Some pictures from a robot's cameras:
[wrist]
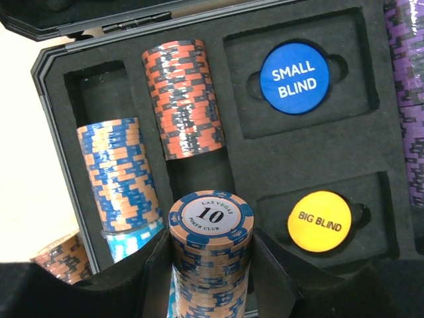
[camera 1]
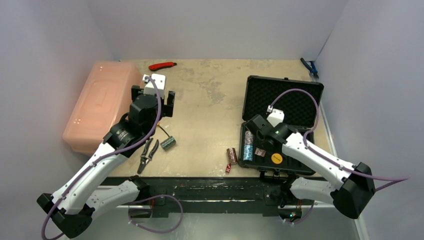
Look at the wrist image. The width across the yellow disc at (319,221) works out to 5.0cm.
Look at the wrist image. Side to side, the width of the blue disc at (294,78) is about 4.9cm.
